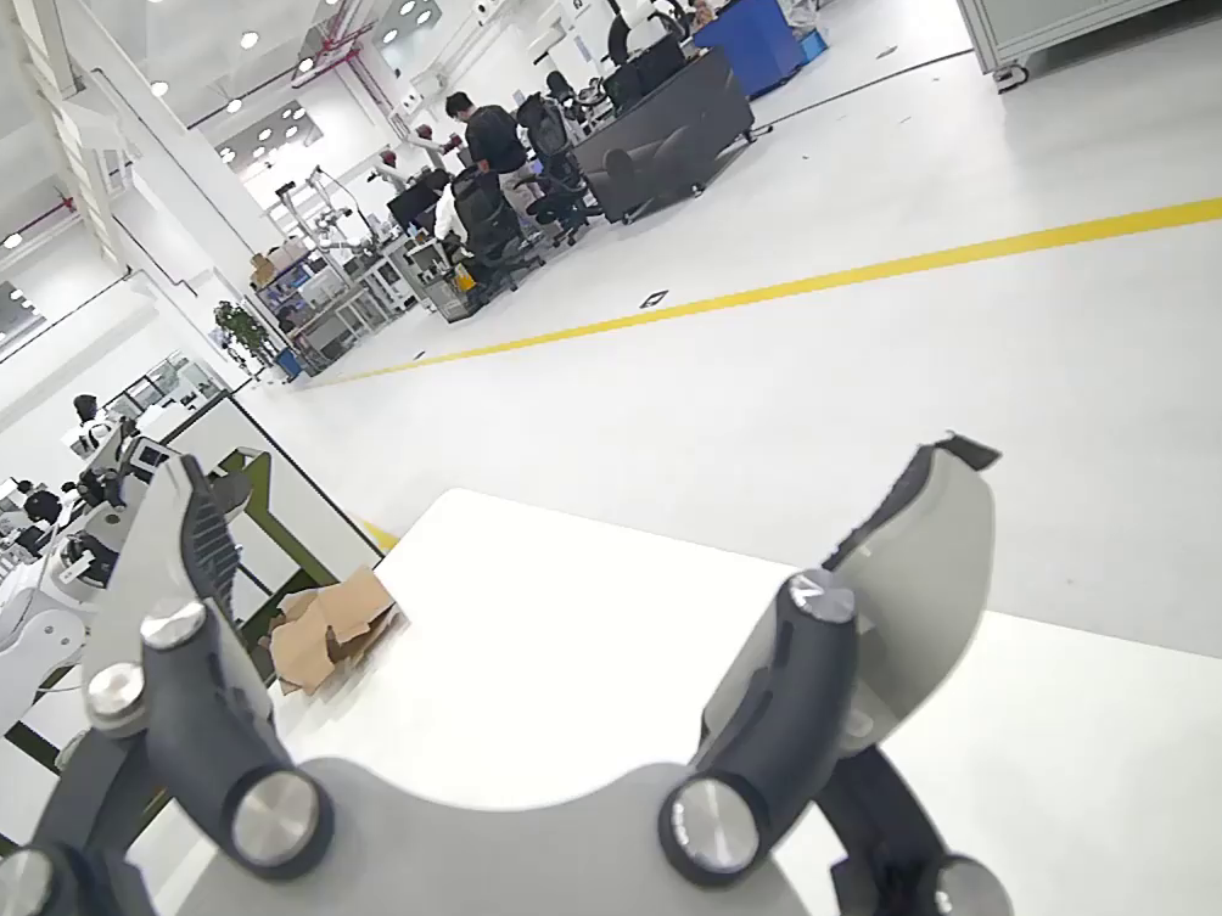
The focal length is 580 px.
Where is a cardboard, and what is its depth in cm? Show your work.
Location: (330, 625)
Edge pixels: (274, 661), (386, 589)
Size in the image = sqrt((386 - 274)^2 + (661 - 589)^2) = 133 px
Real size: about 14.7 cm
Depth = focal length * real size / size in the image = 580 * 14.7 / 133 = 64.1 cm
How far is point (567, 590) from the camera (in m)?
0.513
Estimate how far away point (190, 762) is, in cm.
6.1
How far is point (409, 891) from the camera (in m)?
0.052
